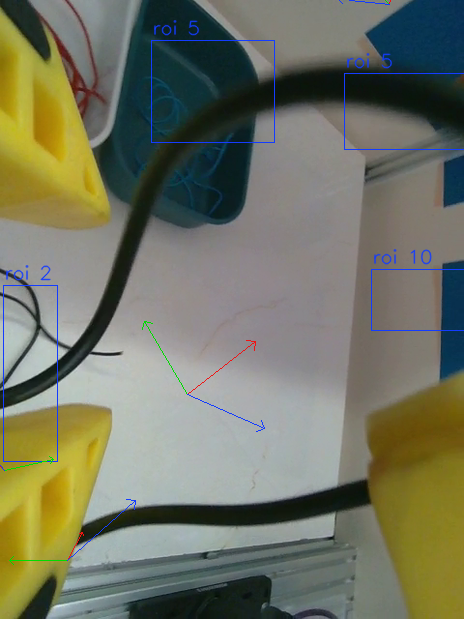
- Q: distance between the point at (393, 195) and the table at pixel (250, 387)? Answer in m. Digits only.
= 0.525
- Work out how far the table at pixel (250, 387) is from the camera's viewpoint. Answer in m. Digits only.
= 0.510
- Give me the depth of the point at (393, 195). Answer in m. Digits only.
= 0.772
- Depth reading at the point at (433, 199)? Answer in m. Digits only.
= 0.708
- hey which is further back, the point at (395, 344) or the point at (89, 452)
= point at (395, 344)
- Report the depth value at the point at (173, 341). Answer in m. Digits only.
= 0.438
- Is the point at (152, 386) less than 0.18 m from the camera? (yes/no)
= No
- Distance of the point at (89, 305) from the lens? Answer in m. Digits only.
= 0.378
